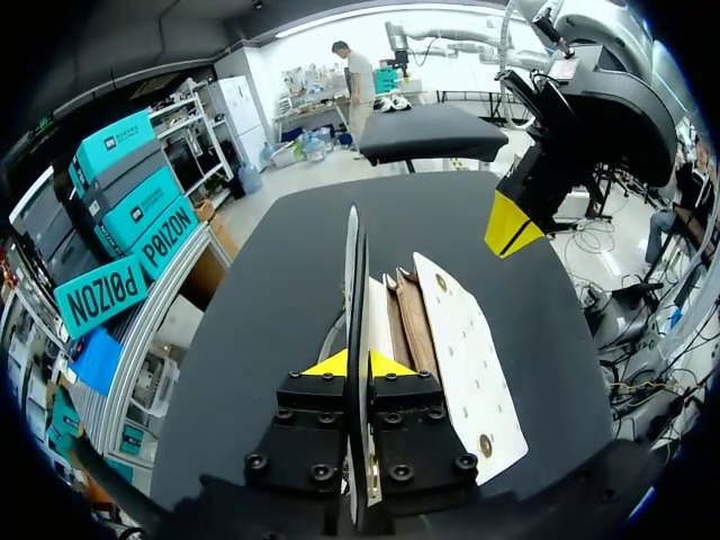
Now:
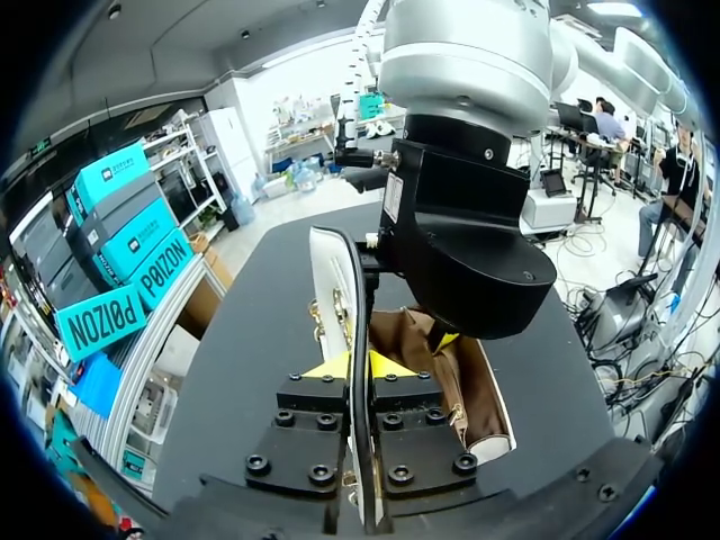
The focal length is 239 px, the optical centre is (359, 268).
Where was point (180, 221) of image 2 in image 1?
[185, 188]
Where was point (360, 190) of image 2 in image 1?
[374, 163]
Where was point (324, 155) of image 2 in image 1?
[335, 126]
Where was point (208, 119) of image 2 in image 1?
[217, 88]
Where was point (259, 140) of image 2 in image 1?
[269, 109]
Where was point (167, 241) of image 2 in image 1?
[171, 209]
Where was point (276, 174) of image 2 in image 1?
[285, 144]
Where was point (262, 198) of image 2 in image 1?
[270, 167]
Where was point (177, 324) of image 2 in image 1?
[179, 294]
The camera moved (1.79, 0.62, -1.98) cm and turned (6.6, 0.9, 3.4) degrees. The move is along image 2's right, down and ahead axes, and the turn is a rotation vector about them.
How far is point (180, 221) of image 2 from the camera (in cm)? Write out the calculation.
In image 1: (185, 188)
Lens distortion: too large to triangulate
Depth by eye ≈ 244.1 cm
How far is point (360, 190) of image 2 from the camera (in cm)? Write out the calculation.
In image 1: (374, 163)
Lens distortion: small
Without the rotation = (374, 163) rotated by (-6.6, -0.9, -3.4) degrees = (364, 194)
Parallax in x = 364 - 360 = 4 px, too small to triangulate
Depth by eye ≈ 109.2 cm
